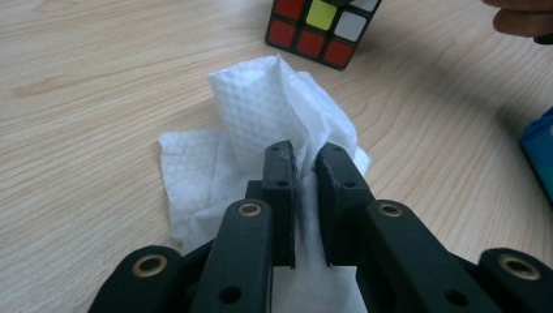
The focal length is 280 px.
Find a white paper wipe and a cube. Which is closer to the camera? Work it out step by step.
White paper wipe: at (277, 107), depth: about 9.4 cm
Cube: at (317, 28), depth: about 16.6 cm
Compare the depths: 9.4 < 16.6
Answer: white paper wipe
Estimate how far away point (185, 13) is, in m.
0.182
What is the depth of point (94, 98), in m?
0.128
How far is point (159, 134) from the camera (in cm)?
12.5
